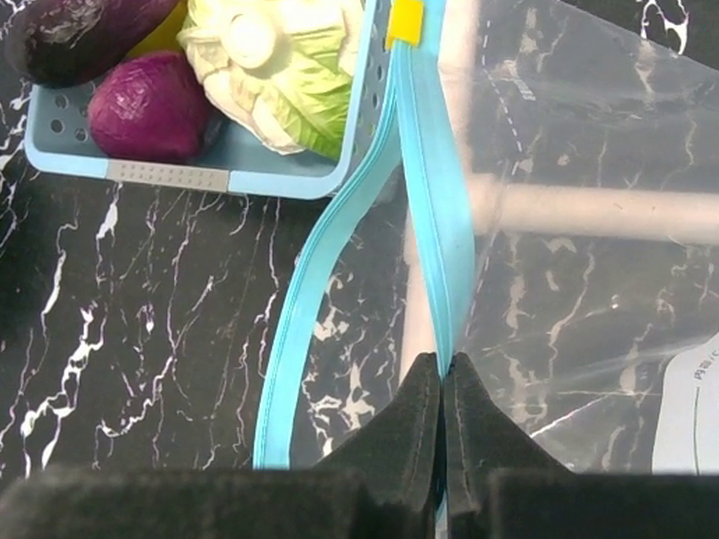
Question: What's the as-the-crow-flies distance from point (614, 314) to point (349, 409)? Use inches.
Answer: 6.5 inches

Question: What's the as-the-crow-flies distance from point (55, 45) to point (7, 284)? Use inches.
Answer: 9.1 inches

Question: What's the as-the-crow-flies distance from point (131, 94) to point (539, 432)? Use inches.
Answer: 11.5 inches

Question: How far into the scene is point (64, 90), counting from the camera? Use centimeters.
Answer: 36.3 centimeters

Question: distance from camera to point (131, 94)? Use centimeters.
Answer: 35.8 centimeters

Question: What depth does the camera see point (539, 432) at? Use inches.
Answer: 12.5 inches

